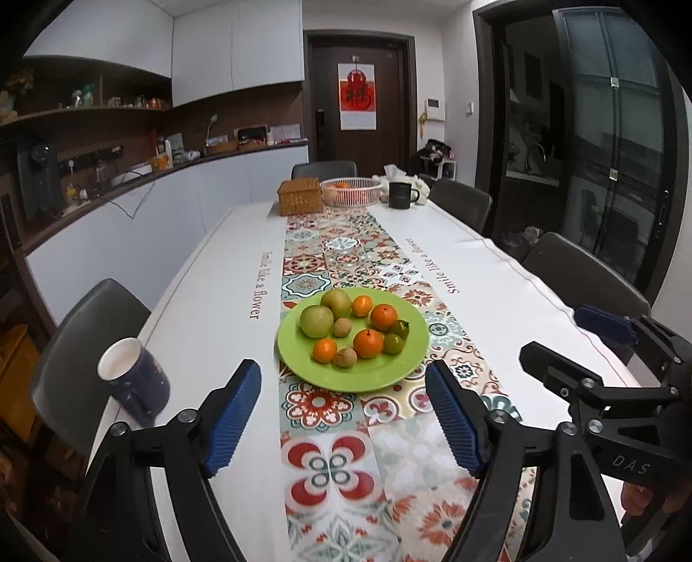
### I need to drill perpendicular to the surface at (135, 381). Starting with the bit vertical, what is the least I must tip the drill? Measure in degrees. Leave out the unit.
83

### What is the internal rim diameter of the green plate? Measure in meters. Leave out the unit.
0.193

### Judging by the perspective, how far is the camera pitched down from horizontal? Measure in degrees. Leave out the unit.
32

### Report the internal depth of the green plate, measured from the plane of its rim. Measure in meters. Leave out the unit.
0.016

